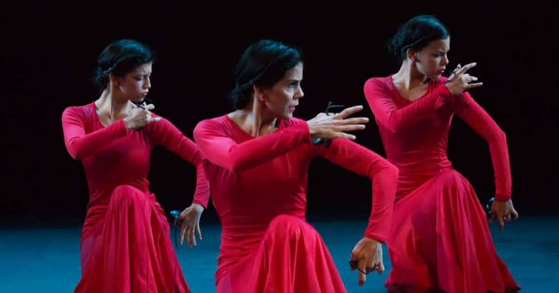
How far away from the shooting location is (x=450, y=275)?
5691mm

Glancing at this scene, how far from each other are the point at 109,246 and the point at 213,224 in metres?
4.89

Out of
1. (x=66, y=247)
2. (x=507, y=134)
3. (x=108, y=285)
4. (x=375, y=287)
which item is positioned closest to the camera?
(x=108, y=285)

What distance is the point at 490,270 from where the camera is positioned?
5.77m

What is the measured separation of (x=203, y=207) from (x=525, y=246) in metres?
3.10

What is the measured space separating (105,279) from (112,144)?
2.14ft

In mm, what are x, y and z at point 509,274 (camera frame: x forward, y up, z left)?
(5969, -528, -951)

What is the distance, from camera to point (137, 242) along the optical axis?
17.6 feet

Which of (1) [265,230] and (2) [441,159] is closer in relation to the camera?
(1) [265,230]

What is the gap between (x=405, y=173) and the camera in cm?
611

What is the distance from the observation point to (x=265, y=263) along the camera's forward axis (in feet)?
12.6

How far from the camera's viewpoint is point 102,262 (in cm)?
537

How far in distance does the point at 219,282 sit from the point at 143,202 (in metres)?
1.35

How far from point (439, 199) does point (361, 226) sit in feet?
13.0

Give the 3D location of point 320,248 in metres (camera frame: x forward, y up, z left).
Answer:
(3.87, -0.27, -0.11)

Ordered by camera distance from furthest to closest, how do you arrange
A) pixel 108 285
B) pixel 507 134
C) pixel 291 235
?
1. pixel 507 134
2. pixel 108 285
3. pixel 291 235

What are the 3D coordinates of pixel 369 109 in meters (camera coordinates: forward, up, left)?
(12.11, 0.31, -0.75)

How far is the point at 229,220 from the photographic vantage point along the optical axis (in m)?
4.30

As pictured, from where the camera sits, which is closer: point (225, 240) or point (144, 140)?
point (225, 240)

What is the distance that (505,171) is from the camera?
18.9ft

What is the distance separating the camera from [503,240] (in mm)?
8602

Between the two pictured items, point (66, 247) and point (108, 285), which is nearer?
point (108, 285)

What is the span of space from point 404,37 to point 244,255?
216 cm
